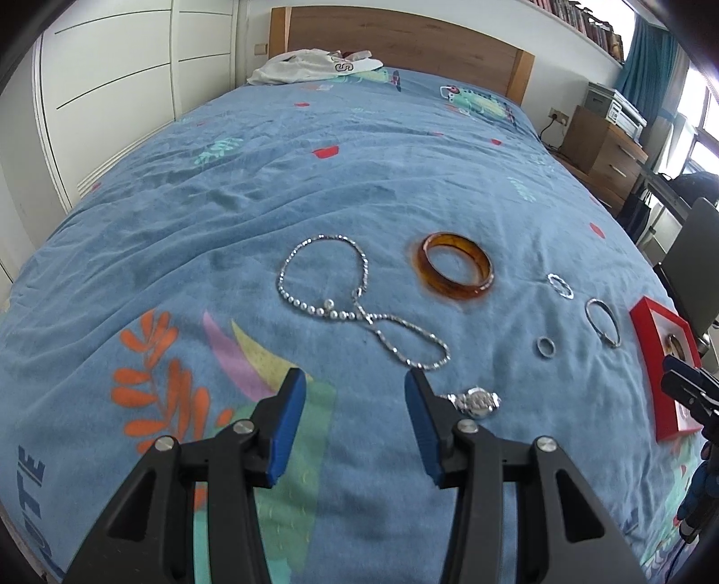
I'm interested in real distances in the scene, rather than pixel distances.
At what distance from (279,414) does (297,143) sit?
0.408m

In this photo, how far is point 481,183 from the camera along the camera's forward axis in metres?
0.365

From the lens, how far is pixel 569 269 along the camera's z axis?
0.887ft

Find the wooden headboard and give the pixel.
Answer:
(404, 40)

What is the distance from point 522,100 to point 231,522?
6.652ft

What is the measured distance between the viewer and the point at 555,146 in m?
1.330

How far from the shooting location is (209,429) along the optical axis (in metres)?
0.138

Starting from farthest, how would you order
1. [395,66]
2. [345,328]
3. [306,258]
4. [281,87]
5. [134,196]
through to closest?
[395,66]
[281,87]
[134,196]
[306,258]
[345,328]

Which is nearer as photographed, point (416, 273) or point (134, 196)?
point (416, 273)

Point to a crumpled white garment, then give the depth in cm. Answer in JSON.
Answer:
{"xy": [314, 68], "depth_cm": 87.9}

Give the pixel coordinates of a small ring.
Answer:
(546, 347)

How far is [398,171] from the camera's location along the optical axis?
13.17 inches

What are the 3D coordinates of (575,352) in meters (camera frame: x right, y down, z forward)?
(0.206, 0.046, 0.196)

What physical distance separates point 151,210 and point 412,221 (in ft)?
1.019

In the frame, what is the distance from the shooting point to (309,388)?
16.3 centimetres

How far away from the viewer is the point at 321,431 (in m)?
0.148

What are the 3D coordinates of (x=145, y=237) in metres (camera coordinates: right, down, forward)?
(-0.226, -0.070, 0.228)

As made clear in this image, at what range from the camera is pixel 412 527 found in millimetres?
118

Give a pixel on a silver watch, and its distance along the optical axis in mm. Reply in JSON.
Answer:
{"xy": [477, 400], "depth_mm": 170}

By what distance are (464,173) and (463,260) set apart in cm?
22.5

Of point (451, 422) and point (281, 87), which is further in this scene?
point (281, 87)

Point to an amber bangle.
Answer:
(455, 269)

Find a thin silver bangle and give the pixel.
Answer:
(603, 321)
